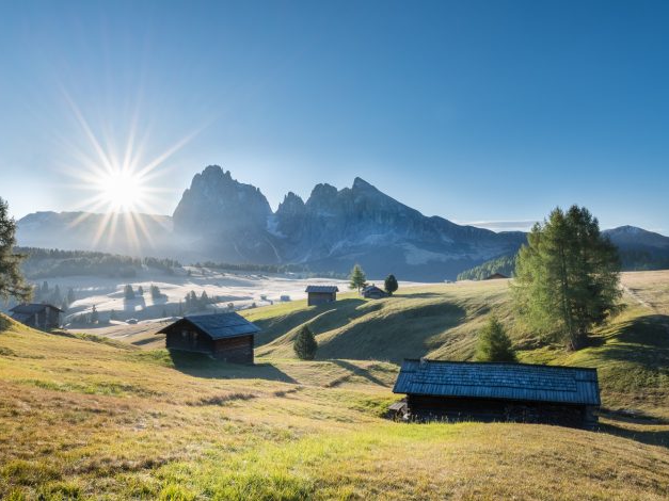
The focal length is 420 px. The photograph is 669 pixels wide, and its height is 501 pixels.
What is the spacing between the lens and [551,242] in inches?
1801

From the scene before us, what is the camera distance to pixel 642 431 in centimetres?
2667

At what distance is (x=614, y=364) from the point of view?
38855mm

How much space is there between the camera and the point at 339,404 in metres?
32.4

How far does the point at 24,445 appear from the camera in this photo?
1090cm

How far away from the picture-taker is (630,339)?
142ft

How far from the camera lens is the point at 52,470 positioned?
9.36m

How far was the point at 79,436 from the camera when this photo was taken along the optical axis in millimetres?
12509

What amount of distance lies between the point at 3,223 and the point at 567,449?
63.6 metres

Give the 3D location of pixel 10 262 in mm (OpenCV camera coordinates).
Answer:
(-40585, 1564, 52565)

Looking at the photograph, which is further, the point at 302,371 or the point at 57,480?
the point at 302,371

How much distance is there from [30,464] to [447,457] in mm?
11847

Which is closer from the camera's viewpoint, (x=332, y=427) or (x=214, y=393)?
(x=332, y=427)

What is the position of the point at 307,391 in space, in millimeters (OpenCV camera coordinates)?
(-2307, 12262, 36168)

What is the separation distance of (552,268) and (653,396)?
1556 centimetres

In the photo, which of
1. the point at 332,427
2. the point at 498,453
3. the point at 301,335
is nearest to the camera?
the point at 498,453

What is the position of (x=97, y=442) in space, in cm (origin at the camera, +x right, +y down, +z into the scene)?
(-684, 557, 1210)

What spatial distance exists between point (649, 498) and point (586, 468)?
2210 mm

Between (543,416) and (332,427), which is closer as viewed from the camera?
(332,427)

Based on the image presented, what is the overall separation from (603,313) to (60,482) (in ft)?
168

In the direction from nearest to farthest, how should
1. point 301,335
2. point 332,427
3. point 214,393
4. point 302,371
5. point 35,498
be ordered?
point 35,498 < point 332,427 < point 214,393 < point 302,371 < point 301,335

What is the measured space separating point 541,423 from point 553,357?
21432mm

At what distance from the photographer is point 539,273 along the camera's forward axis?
152ft
